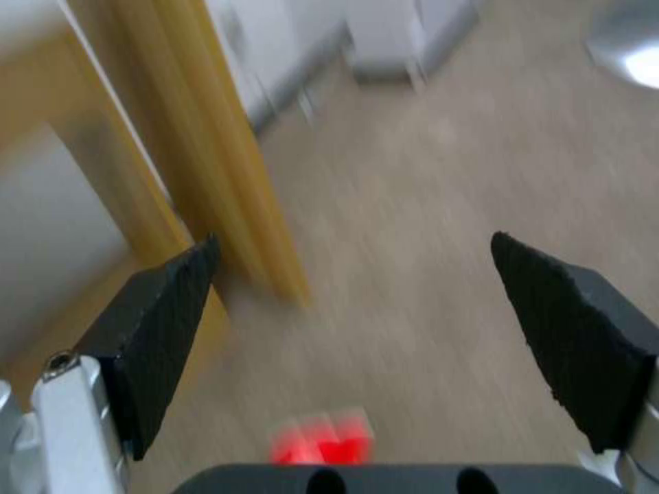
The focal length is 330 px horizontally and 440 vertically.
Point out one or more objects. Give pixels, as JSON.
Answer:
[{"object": "red paper", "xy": [320, 440]}]

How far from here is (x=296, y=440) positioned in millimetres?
423

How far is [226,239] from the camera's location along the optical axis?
26.96 inches

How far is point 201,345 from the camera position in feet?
2.069

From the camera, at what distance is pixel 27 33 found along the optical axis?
395 mm

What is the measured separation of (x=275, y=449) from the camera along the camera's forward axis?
0.461 meters
